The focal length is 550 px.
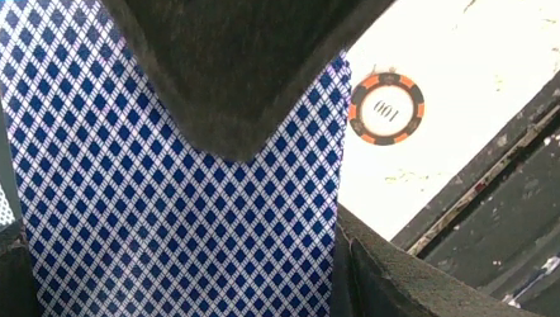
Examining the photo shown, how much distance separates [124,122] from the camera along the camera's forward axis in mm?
100

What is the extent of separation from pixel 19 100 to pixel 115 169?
0.87 inches

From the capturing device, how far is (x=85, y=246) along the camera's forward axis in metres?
0.109

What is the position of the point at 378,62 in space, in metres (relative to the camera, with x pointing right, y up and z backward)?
(0.051, 0.051, -0.295)

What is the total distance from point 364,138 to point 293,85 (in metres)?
0.222

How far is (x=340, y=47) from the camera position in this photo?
7.7cm

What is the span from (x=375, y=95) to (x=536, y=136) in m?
0.099

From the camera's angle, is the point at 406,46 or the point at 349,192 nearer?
the point at 406,46

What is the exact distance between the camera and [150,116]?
10.0cm

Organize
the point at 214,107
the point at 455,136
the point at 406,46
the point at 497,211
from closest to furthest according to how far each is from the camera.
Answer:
the point at 214,107 < the point at 406,46 < the point at 455,136 < the point at 497,211

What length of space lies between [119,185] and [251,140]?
1.19 inches

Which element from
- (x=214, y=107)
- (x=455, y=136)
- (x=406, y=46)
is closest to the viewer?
(x=214, y=107)

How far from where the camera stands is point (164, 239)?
0.110 meters

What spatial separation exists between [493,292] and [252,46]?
1.069 feet

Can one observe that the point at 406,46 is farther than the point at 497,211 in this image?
No

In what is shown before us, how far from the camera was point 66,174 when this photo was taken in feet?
0.338

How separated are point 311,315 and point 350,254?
0.069 feet

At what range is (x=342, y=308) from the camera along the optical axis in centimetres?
11.6

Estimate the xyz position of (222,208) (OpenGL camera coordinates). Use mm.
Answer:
(-12, -10, -109)

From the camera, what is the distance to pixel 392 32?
29.0cm

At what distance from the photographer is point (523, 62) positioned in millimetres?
303

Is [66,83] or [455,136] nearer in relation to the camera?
[66,83]

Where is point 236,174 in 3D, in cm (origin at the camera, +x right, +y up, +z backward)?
(-0.9, -0.3, -10.6)
